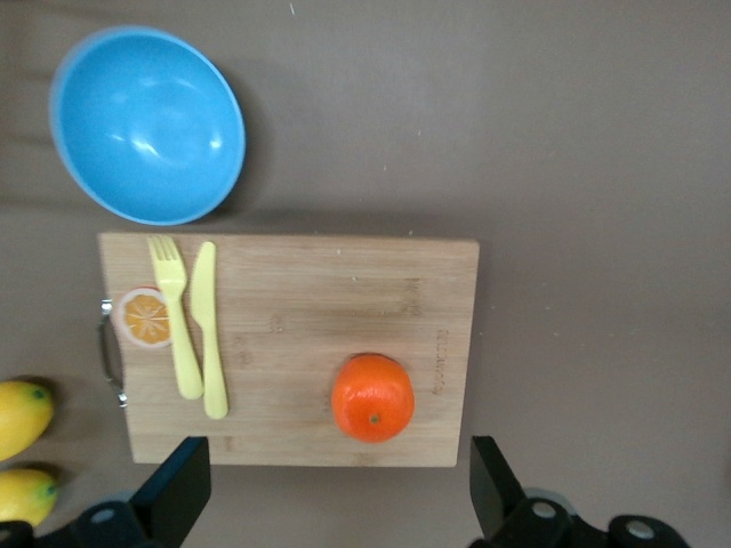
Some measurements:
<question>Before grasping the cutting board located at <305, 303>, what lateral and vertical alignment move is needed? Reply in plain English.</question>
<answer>1.9 inches to the left and 0.8 inches up in the gripper frame.</answer>
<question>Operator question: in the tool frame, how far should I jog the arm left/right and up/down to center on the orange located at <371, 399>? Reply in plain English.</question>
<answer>In gripper coordinates, pointing the fingers straight at the orange located at <371, 399> calls for a shift of 0.5 inches to the right and 2.2 inches down.</answer>
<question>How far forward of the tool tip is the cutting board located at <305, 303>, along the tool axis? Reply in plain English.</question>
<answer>9.3 inches.</answer>
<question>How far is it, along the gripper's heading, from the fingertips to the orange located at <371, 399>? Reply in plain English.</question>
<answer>7.8 inches in the pointing direction.</answer>
